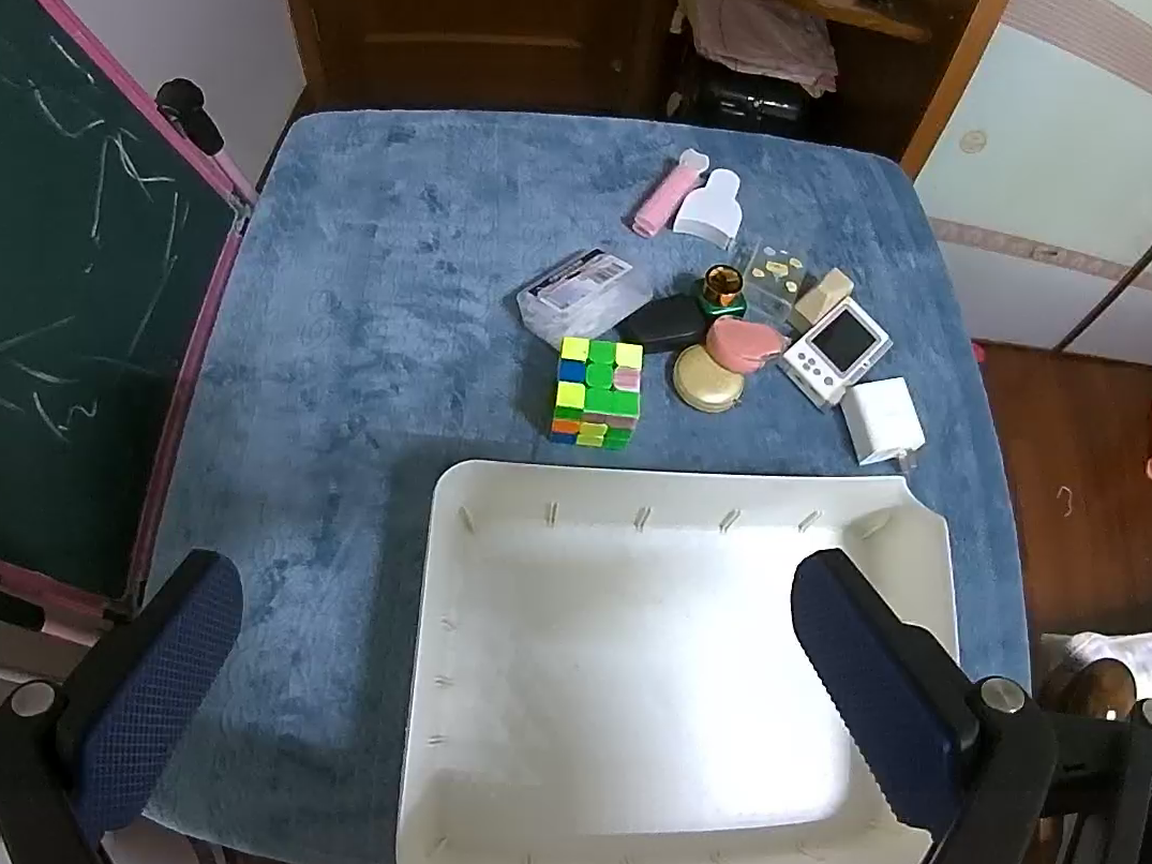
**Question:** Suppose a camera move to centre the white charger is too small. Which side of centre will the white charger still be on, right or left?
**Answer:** right

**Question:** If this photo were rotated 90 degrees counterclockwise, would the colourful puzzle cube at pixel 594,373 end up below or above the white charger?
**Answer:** below

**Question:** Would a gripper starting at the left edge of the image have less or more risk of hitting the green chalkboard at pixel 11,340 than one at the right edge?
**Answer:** more

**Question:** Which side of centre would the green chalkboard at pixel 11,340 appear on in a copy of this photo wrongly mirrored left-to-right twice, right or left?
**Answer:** left

